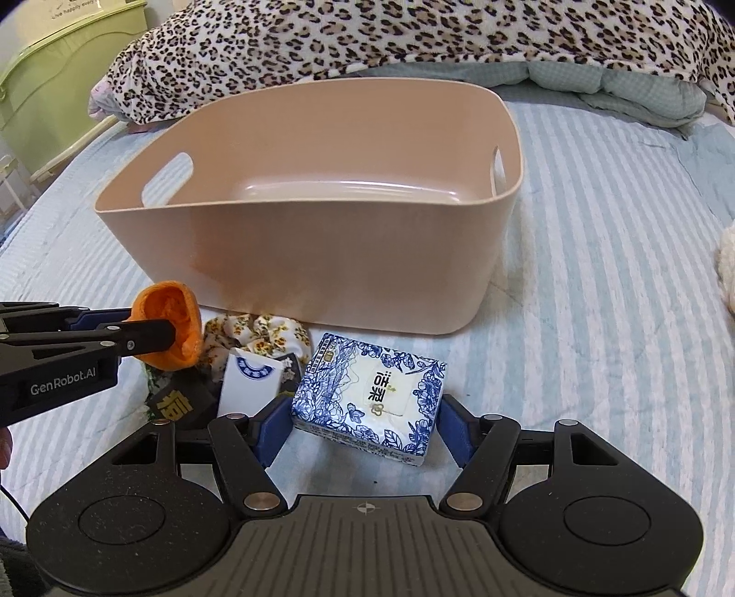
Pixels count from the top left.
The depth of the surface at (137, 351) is 147 millimetres.
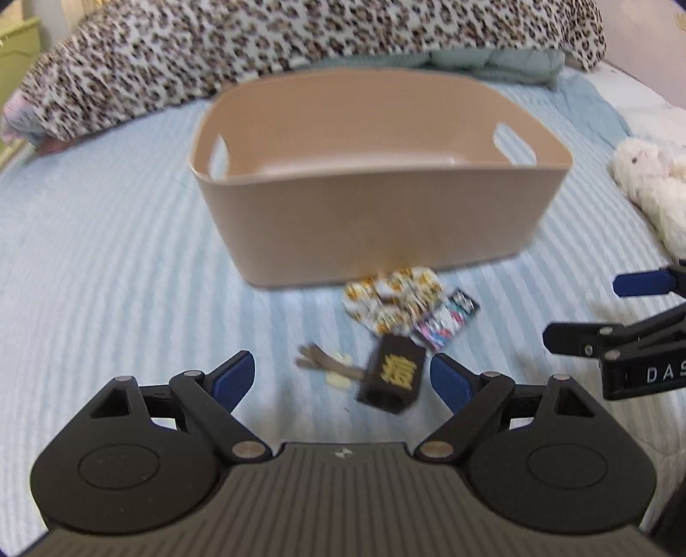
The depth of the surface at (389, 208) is 190 millimetres.
